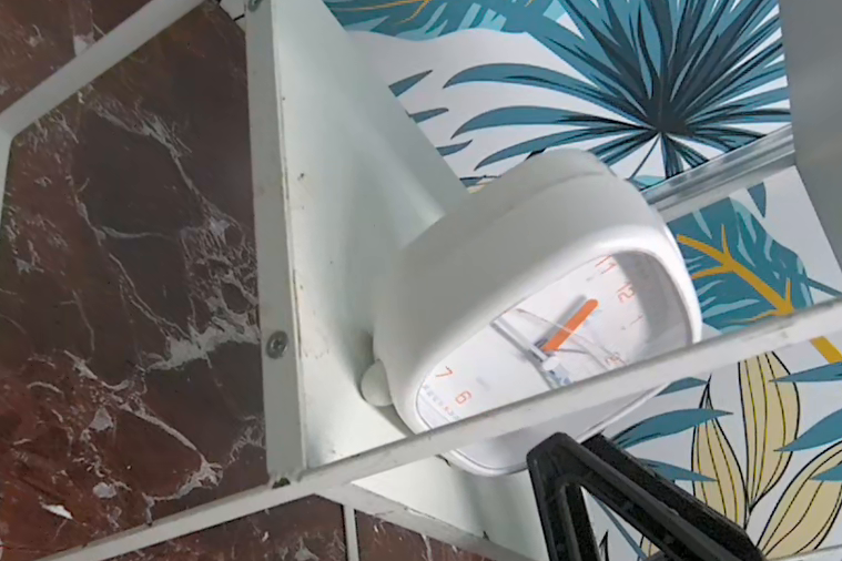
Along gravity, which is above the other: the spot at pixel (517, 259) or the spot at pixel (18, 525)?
spot at pixel (517, 259)
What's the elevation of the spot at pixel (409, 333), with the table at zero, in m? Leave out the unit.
0.187
